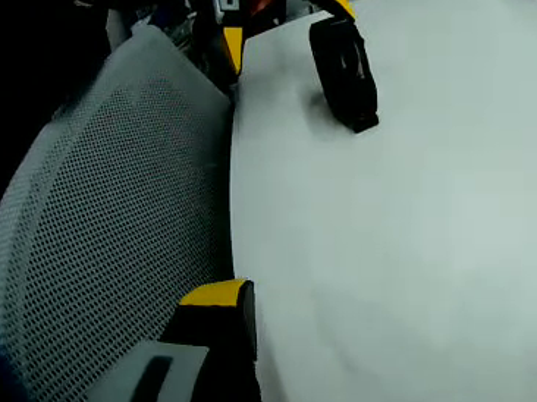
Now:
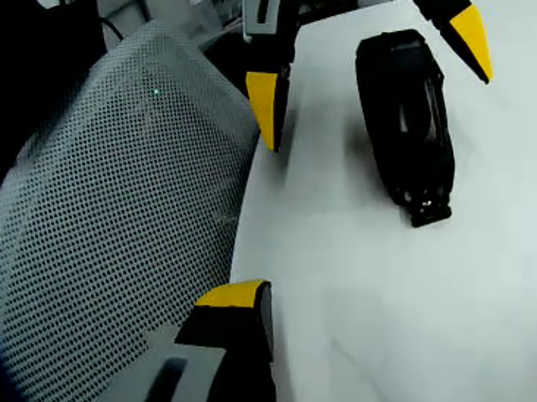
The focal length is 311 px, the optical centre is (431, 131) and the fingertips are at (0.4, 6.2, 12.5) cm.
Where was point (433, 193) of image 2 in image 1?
[367, 111]
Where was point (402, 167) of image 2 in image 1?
[347, 96]
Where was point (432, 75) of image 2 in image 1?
[357, 39]
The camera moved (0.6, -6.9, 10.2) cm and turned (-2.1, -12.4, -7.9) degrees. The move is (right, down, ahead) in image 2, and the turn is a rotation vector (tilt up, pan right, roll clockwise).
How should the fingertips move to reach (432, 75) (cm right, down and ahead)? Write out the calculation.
In image 1: (357, 39)
Lens distortion: too large to triangulate
Depth ≈ 16.3 cm
Right of the camera = (x − centre x) × depth / focal length = (432 − 431) × 16.3 / 311 = 0.1 cm
Down from the camera = (y − centre y) × depth / focal length = (75 − 131) × 16.3 / 311 = -2.9 cm
Offset = (right, down, depth) − fingertips = (0.1, -2.9, 16.3) − (0.4, 6.2, 12.5) = (-0.3, -9.1, 3.8) cm
Between the fingers? no
